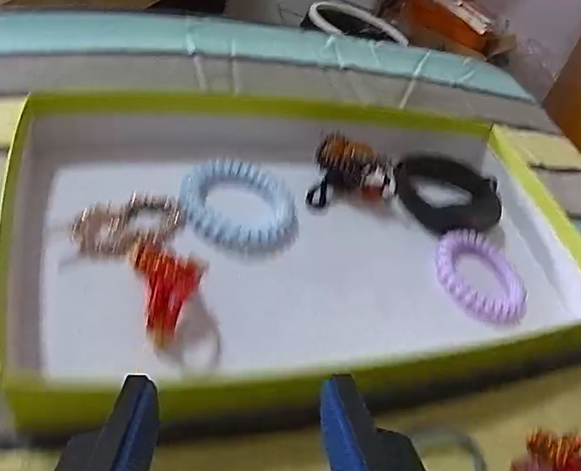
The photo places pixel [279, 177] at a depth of 26.7 cm.
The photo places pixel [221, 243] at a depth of 22.4 cm.
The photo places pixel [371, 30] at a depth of 120.8 cm.
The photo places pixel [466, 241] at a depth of 26.5 cm.
